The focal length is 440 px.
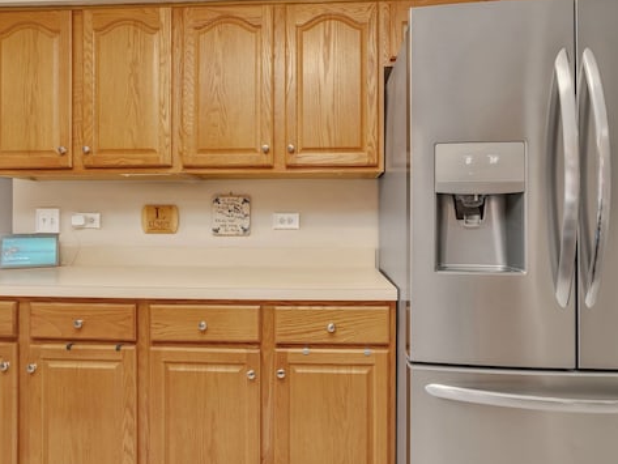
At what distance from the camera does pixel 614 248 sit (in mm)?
1182

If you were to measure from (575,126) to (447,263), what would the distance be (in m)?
0.50

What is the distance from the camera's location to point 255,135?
186 cm

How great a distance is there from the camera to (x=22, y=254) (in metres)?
2.08

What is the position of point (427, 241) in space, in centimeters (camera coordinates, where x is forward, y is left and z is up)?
(126, -34, -3)

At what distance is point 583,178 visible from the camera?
46.3 inches

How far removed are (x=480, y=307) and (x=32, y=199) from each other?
221 centimetres

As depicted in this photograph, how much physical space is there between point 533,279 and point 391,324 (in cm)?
48

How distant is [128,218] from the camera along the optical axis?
2.24m

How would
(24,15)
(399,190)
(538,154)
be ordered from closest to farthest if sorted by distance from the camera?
(538,154) < (399,190) < (24,15)

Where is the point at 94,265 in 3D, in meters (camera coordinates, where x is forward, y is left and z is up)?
(2.21, 1.07, -0.17)

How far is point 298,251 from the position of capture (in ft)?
7.10

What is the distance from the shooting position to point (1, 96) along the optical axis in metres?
1.93

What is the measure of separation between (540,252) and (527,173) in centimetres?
22

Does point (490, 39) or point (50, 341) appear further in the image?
point (50, 341)

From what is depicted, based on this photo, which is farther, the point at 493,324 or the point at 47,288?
the point at 47,288

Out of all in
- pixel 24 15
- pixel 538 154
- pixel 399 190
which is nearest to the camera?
pixel 538 154

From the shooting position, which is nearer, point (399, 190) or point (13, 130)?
point (399, 190)

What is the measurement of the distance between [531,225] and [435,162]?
31cm

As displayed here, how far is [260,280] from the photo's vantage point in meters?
1.70

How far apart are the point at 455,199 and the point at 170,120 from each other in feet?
4.08

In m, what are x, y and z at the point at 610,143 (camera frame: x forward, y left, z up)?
(1.17, -0.82, 0.24)

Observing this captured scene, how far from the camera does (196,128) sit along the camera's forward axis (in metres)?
1.88
